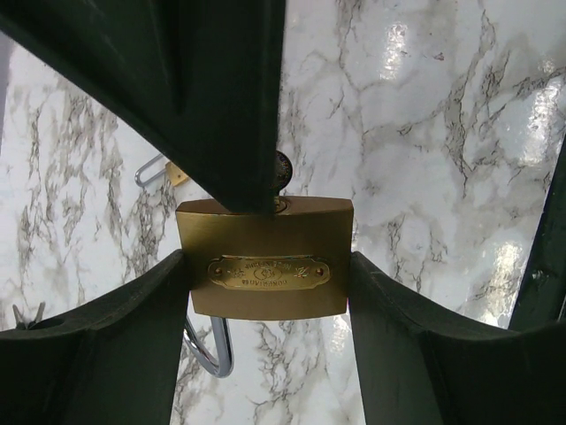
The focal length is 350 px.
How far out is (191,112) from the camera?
7.9cm

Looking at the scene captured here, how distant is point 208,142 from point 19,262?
0.597 metres

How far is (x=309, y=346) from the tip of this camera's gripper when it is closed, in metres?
0.247

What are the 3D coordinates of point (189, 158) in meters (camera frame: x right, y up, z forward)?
(-0.023, 0.014, 0.085)

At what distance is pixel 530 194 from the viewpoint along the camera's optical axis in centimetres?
28.7

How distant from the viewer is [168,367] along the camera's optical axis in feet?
0.365

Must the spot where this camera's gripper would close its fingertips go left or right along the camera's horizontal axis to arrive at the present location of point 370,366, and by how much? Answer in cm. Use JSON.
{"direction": "right", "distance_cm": 3.2}

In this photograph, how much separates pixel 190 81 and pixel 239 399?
405mm

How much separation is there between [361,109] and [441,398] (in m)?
0.308

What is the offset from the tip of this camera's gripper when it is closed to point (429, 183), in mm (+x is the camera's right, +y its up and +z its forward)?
(138, 49, 166)

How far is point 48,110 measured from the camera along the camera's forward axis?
488mm

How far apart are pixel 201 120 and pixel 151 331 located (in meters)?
0.060

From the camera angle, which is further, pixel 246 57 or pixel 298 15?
pixel 298 15

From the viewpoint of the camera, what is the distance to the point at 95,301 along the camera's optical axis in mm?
94

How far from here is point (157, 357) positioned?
0.102 m

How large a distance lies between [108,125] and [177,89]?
0.437 meters

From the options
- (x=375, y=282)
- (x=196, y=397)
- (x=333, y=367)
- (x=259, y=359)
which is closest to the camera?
(x=375, y=282)

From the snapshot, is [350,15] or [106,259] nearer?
[350,15]

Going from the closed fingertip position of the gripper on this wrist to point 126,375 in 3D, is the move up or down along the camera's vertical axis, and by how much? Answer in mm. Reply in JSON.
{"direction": "down", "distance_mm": 20}

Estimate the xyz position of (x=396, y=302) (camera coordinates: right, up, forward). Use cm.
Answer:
(2.9, -2.2, 9.0)

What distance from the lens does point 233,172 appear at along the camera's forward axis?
8.8cm

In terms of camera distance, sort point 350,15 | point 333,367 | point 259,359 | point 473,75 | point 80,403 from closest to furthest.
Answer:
point 80,403, point 473,75, point 350,15, point 333,367, point 259,359

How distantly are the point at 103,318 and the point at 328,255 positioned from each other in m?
0.078

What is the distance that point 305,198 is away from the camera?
0.135 meters

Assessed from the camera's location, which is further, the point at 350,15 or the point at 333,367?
the point at 333,367

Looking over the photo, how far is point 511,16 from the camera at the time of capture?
286mm

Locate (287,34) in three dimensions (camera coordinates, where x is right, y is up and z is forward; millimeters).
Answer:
(3, 188, 357)
